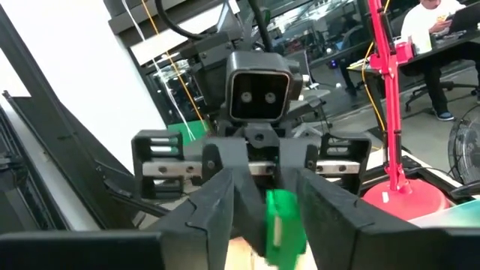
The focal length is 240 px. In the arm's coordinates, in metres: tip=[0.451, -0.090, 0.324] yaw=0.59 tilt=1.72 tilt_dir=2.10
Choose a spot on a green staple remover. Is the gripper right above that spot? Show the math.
Green staple remover: at (286, 232)
Going straight down, the gripper lands at: (276, 198)
Error right in the picture ≈ 0.000 m
Error up in the picture ≈ -0.006 m
Picture right, in the arm's axes = (cos(yaw), sin(yaw)) = (cos(0.59), sin(0.59)) = (0.831, 0.556)
Picture up, in the arm's axes = (-sin(yaw), cos(yaw)) = (-0.556, 0.831)
Move = error right × picture right + error up × picture up = 0.000 × (0.831, 0.556) + (-0.006) × (-0.556, 0.831) = (0.003, -0.005) m
Goal = tip + move = (0.451, -0.090) + (0.003, -0.005) = (0.454, -0.095) m
Length of the move = √(0.003² + (-0.005)²) = 0.006 m
Lined up (within 0.02 m)? 0.006 < 0.02, so yes
